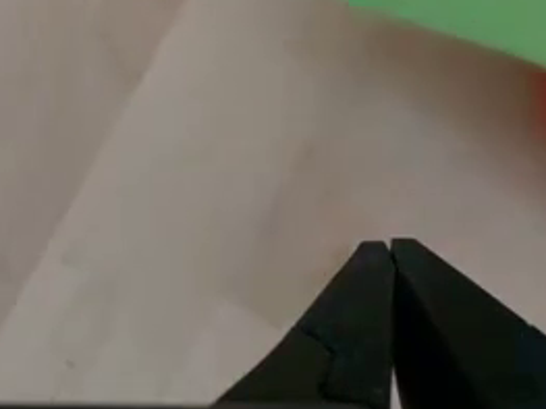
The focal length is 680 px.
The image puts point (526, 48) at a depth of 11.7cm.
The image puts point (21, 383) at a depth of 18.7cm.
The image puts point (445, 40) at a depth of 17.7cm.
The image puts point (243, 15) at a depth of 17.7cm.
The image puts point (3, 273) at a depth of 18.4cm.
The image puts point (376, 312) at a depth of 7.8cm.
